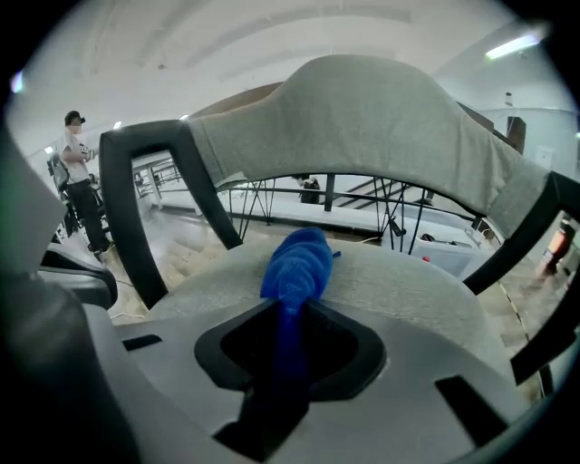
<question>The seat @ (409, 285) and pixel (324, 322): which one is nearer to the camera?
A: pixel (324, 322)
B: the seat @ (409, 285)</question>
<answer>A</answer>
<question>Could you estimate how much farther pixel (384, 135) is from the camera than pixel (209, 151)?
A: 0.016 m
B: 0.027 m</question>
<answer>B</answer>
<question>Based on this photo, what's the distance between pixel (209, 151) and the seat @ (409, 285)?
A: 0.085 m
B: 0.044 m
C: 0.163 m
D: 0.313 m</question>
<answer>D</answer>
<question>Report the depth value at pixel (227, 269).
A: 0.294 m
B: 0.524 m
C: 0.165 m
D: 0.093 m</question>
<answer>C</answer>
<question>Guess how far pixel (305, 208) is from the lens.
A: 1.138 m
B: 3.960 m
C: 2.123 m
D: 7.388 m</question>
<answer>A</answer>
